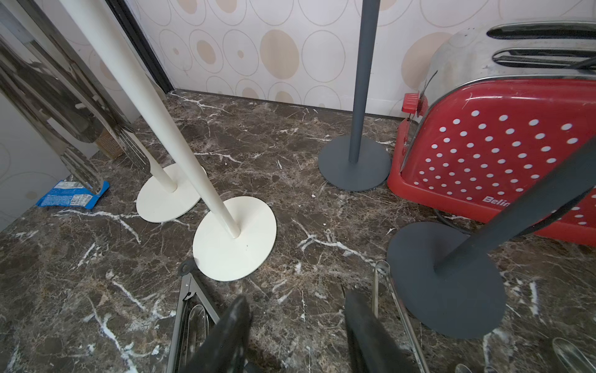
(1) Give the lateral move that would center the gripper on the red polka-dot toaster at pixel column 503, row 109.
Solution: It comes to 8.0 inches right.
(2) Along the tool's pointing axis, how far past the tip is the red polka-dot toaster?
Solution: 6.0 inches more.
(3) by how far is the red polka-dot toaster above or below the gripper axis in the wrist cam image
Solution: Moving 2.3 inches up aligns it.
